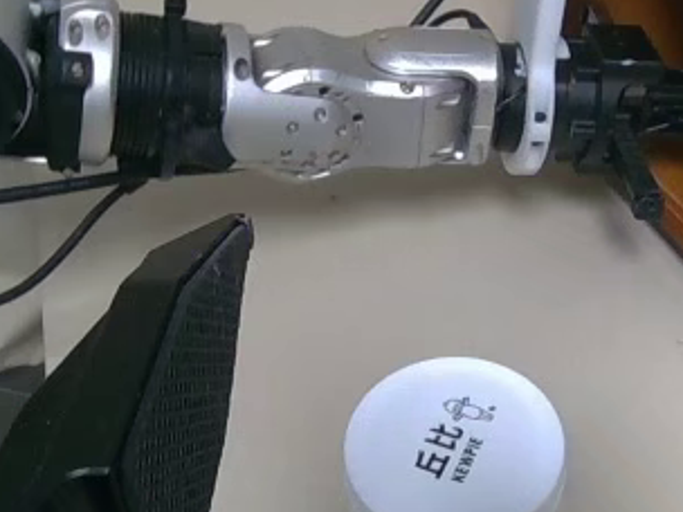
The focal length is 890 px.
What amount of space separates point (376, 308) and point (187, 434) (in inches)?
12.23

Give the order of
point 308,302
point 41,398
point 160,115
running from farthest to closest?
point 308,302 → point 160,115 → point 41,398

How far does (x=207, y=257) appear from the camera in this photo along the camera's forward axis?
0.098 meters

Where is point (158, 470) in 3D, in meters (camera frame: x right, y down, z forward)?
(-0.015, 0.018, 0.079)

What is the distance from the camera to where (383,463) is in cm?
19.3

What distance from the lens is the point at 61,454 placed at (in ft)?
0.239

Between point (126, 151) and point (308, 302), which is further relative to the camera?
point (308, 302)

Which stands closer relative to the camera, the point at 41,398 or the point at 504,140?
the point at 41,398

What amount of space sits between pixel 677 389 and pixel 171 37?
0.763 feet

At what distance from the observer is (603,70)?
13.39 inches

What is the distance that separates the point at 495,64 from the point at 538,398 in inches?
6.67

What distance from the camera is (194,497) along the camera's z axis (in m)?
0.089

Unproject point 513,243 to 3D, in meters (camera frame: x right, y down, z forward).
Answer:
(0.081, -0.006, 0.413)

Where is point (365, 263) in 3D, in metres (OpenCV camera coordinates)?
(0.012, 0.003, 0.414)

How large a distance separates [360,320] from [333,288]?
0.074ft

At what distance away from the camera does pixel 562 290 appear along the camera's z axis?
389mm

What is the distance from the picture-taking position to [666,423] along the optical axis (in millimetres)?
330

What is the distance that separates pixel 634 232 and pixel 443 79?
5.37 inches

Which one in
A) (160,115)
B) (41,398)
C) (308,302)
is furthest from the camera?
(308,302)

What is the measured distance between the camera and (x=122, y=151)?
321mm

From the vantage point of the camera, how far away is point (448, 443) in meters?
0.195

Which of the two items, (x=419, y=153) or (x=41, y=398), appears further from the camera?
(x=419, y=153)

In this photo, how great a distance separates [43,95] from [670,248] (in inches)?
10.75
